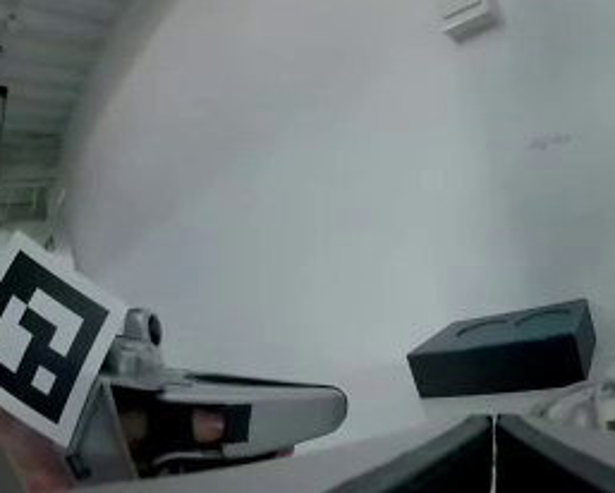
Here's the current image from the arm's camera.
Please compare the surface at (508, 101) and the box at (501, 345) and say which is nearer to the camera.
It looks like the box at (501, 345) is nearer.
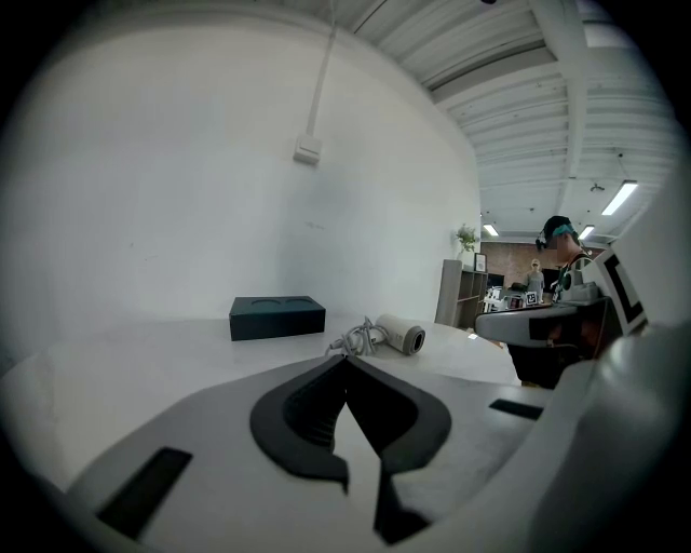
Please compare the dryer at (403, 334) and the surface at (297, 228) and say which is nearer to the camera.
It looks like the dryer at (403, 334) is nearer.
